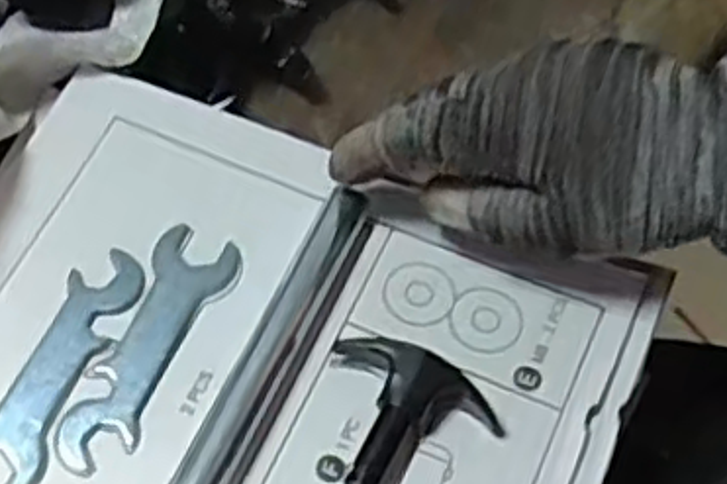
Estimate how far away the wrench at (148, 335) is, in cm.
37.2
